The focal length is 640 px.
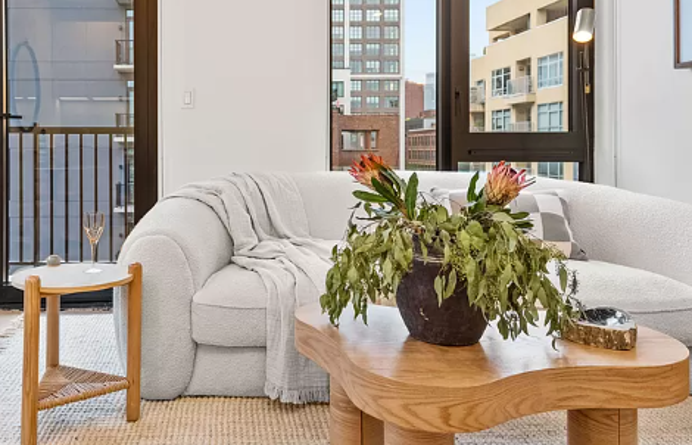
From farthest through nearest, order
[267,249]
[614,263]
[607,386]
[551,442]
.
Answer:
[614,263], [267,249], [551,442], [607,386]

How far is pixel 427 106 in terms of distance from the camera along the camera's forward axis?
363 centimetres

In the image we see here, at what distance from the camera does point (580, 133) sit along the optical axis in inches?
148

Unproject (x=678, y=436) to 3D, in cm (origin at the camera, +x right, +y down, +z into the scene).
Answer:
(92, 60, 213)

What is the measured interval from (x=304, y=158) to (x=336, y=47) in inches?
25.7

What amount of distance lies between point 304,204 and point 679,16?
1.83m

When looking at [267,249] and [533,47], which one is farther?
[533,47]

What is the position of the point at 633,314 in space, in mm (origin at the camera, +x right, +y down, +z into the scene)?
(897, 282, 2323)

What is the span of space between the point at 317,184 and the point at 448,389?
185cm

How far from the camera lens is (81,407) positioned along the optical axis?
6.64ft

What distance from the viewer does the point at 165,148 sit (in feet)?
10.5

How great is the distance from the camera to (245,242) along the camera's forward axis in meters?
2.48

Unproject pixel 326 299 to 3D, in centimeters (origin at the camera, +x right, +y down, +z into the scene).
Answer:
(-6, 18, 156)

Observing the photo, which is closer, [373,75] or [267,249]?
[267,249]

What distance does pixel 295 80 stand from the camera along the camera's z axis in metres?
3.31

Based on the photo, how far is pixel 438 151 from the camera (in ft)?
12.0

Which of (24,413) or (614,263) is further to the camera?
(614,263)

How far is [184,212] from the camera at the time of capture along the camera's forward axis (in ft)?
7.53

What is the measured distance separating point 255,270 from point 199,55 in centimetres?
143

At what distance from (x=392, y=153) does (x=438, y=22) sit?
761 millimetres

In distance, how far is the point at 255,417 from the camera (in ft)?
6.68

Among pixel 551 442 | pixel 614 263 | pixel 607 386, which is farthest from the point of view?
pixel 614 263

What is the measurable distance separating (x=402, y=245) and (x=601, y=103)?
2.70m
